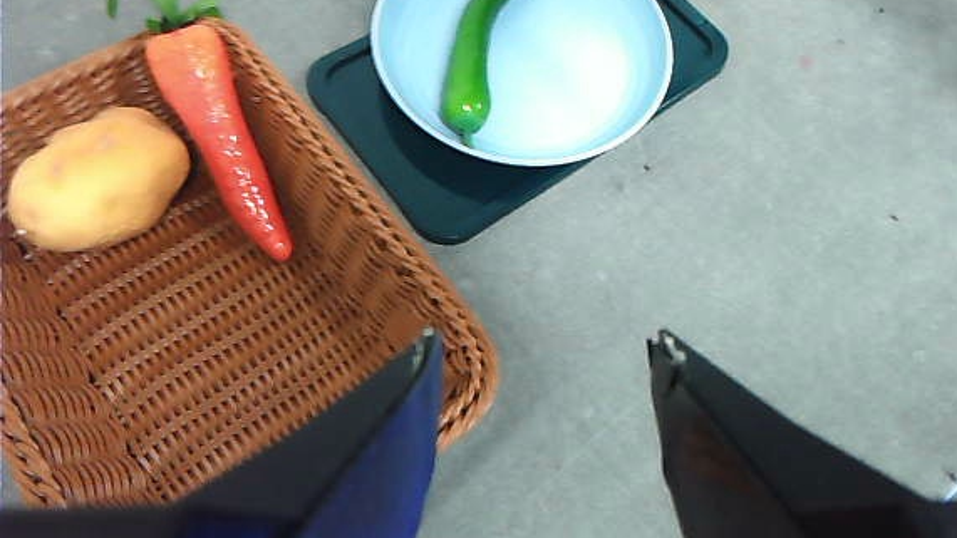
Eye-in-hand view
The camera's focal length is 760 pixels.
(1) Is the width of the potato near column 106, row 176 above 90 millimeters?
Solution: Nope.
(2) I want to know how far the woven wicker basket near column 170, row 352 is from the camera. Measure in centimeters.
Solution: 40.6 centimeters.
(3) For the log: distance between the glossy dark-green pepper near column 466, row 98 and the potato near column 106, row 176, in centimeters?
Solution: 20.5 centimeters.
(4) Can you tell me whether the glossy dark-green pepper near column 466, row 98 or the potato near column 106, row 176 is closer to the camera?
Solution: The potato.
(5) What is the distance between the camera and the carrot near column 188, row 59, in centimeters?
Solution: 41.9 centimeters.
